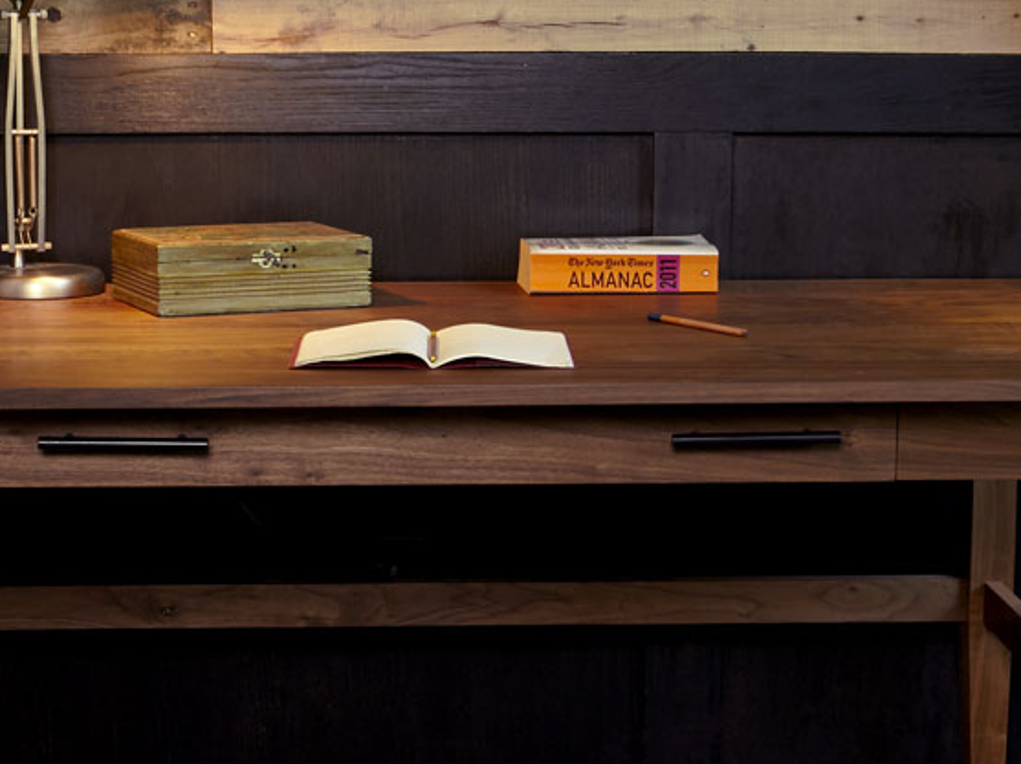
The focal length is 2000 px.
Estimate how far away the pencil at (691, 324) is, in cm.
229.6
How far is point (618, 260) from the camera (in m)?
2.512
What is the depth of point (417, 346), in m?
2.102
